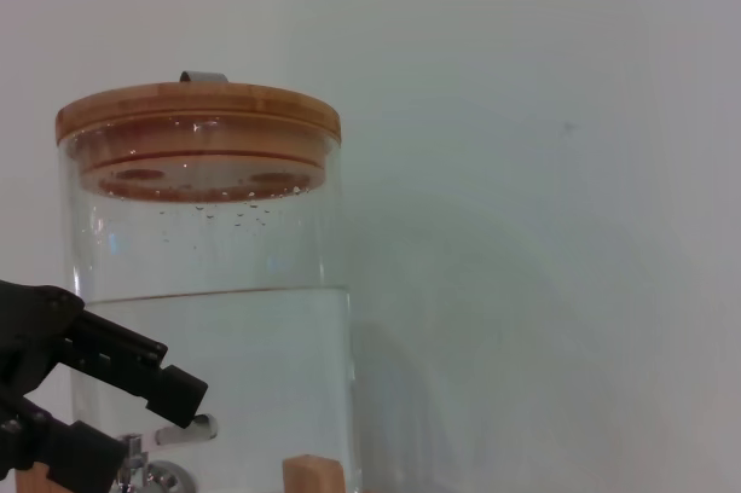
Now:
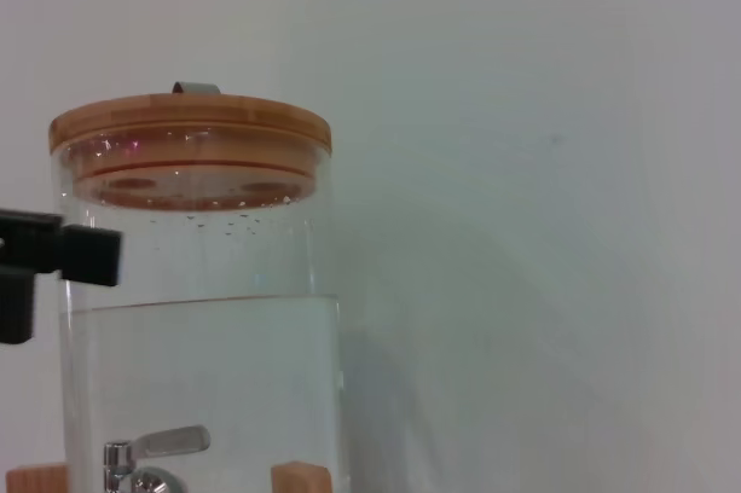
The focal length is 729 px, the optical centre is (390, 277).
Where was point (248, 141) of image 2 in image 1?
[257, 131]
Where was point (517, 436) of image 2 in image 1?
[530, 428]
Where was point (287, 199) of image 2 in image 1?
[296, 190]
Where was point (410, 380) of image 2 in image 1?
[421, 372]
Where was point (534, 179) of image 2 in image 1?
[547, 168]
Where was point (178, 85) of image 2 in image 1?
[185, 74]
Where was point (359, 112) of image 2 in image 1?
[368, 102]
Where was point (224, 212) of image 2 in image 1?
[233, 202]
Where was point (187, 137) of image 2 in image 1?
[196, 126]
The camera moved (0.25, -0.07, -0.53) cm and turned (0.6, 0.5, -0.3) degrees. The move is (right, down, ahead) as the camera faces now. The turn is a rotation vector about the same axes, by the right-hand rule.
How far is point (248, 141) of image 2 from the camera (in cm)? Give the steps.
Match in image 1: (257, 131)
Lens distortion: small
With the camera's turn undone = (257, 131) rotated by (-0.6, -0.5, 0.3) degrees = (251, 138)
Disparity in x = 251 - 248 = 3 px, too small to triangulate
Estimated depth ~ 36.6 cm
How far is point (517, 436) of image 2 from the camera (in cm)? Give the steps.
Match in image 1: (530, 428)
Lens distortion: small
With the camera's turn undone = (530, 428) rotated by (-0.6, -0.5, 0.3) degrees = (523, 436)
Disparity in x = 523 - 517 = 6 px, too small to triangulate
Estimated depth ~ 45.5 cm
